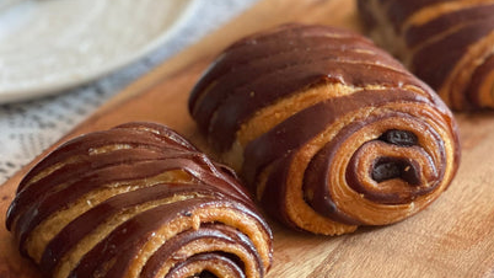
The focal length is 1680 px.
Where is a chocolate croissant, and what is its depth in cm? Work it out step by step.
Pixel: (327, 128)
Edges: (202, 79), (450, 177)
Span in pixels = √((450 − 202)² + (177 − 79)²) = 267 px
Real span ≈ 10.0 cm
Distance = focal length × real span / span in pixels = 1680 × 10.0 / 267 = 62.9 cm
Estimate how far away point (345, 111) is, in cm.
62.1
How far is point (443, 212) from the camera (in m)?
0.650
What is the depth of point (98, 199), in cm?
58.3
